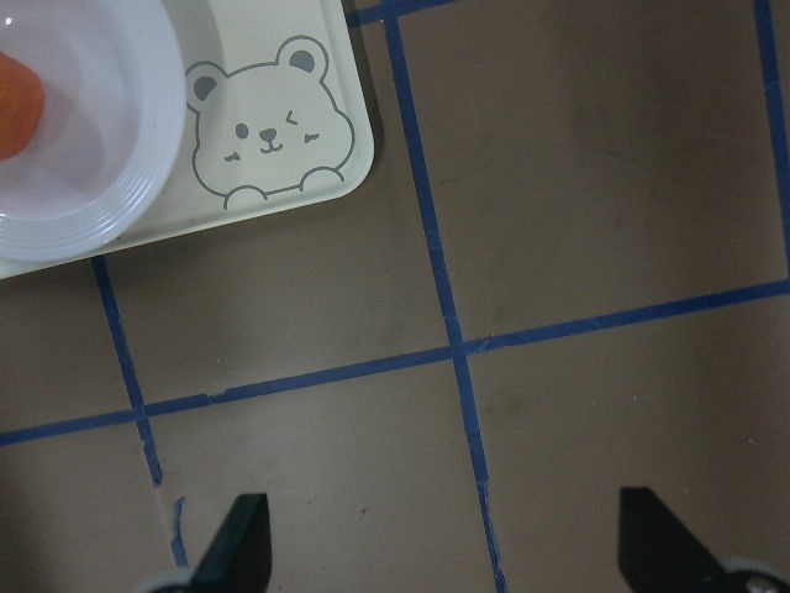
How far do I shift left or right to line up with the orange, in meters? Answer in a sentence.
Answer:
Laterally, the orange lies away from the gripper tips by 0.257 meters to the left.
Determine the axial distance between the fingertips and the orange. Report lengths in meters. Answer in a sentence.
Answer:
The forward offset of the orange from the gripper's fingertips along the gripper's axis is 0.229 meters.
